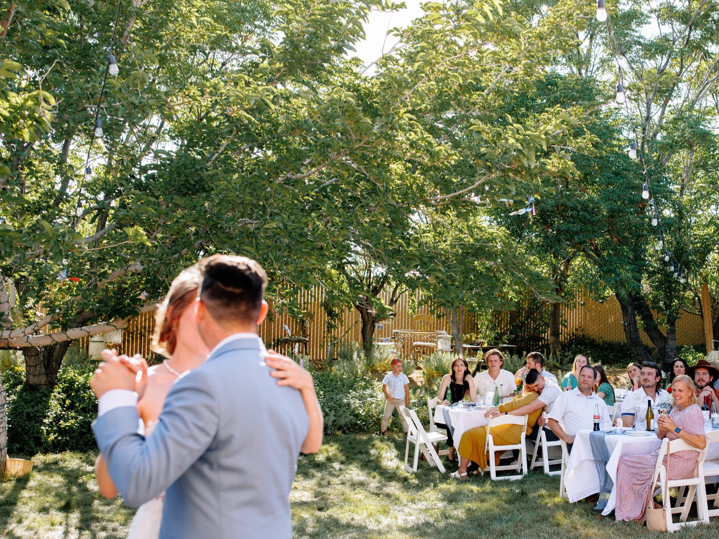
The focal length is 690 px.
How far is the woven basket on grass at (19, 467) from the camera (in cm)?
714.8
